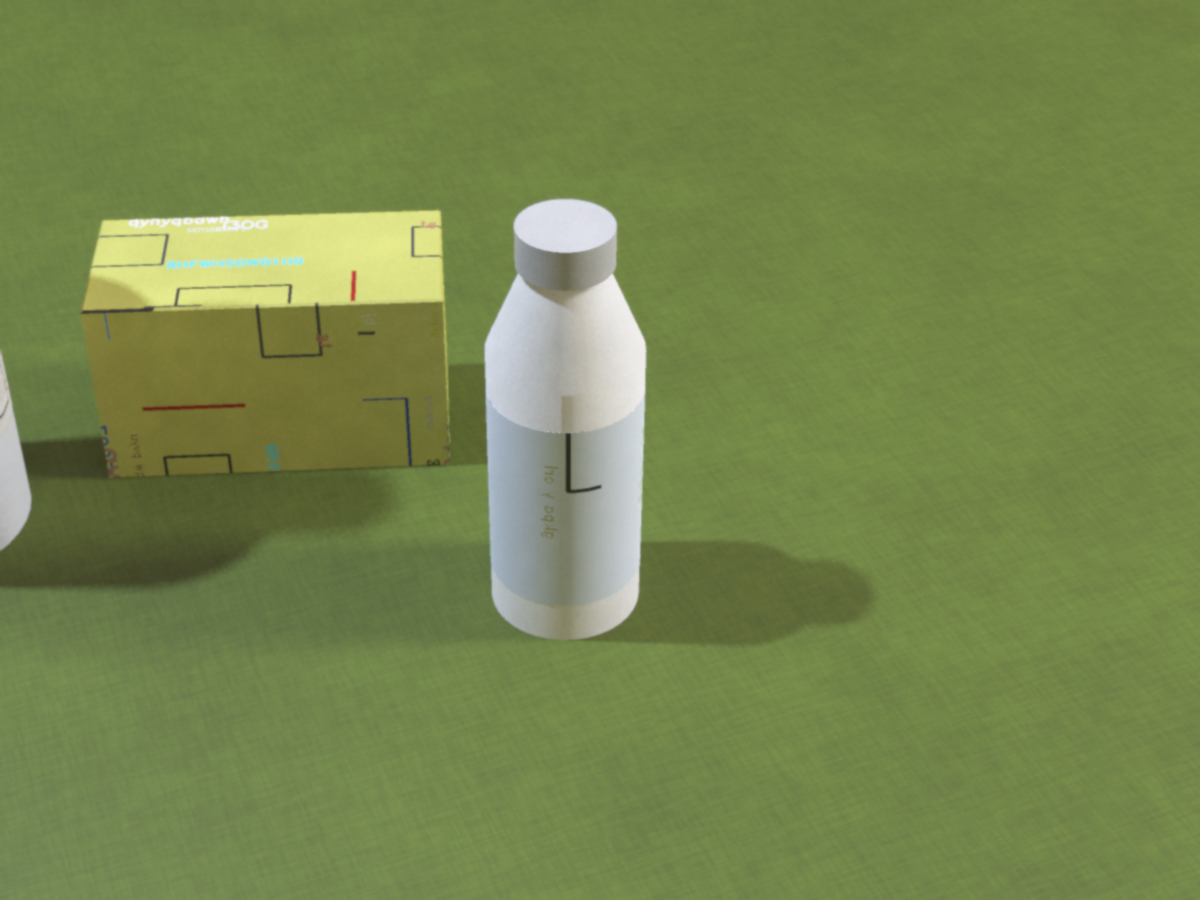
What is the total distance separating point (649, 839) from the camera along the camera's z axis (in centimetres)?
57.6

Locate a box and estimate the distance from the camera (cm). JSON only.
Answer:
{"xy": [269, 343], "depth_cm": 67.7}

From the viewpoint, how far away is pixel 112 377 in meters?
0.68

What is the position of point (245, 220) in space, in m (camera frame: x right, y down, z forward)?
(-0.128, -0.083, 0.712)

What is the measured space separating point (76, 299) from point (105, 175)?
101 mm

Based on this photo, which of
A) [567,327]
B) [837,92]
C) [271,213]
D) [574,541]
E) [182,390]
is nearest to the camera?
[567,327]

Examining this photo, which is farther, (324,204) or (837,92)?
(837,92)

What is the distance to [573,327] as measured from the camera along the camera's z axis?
1.897ft

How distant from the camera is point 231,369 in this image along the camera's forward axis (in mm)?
683

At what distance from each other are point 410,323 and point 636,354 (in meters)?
0.11

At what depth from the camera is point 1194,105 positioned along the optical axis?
94.4 centimetres

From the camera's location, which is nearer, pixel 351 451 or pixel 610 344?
pixel 610 344

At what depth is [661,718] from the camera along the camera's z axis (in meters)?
0.61

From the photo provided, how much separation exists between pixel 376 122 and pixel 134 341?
0.28m

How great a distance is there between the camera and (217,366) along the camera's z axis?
681 millimetres

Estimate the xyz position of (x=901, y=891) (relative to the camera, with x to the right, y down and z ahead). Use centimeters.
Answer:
(8.6, 12.6, 56.2)

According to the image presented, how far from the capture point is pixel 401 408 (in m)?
0.70

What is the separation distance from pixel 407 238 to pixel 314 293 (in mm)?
46
